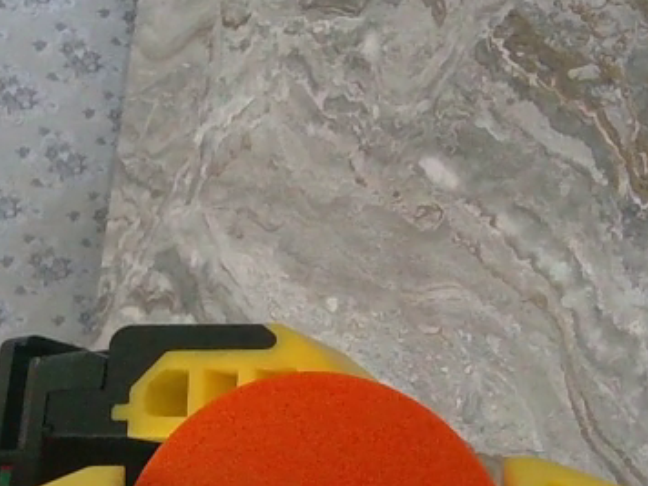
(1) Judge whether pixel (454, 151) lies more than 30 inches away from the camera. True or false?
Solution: False.
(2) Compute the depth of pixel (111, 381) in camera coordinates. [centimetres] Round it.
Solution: 16 centimetres.
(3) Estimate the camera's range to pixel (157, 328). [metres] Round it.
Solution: 0.16 metres.
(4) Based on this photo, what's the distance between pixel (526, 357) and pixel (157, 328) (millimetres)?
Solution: 241 millimetres.
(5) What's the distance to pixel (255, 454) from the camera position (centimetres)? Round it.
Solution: 9 centimetres.
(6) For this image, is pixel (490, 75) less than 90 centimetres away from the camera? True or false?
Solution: True.
